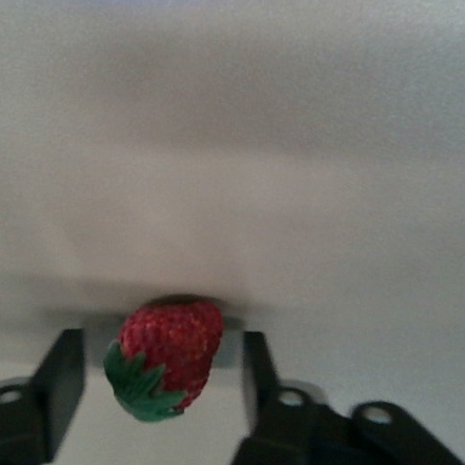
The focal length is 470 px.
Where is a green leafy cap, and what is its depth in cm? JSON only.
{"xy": [138, 391], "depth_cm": 12.9}
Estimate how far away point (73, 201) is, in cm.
13.9
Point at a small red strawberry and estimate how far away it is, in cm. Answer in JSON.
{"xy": [160, 359], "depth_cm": 12.9}
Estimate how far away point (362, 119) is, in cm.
12.9
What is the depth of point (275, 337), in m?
0.158
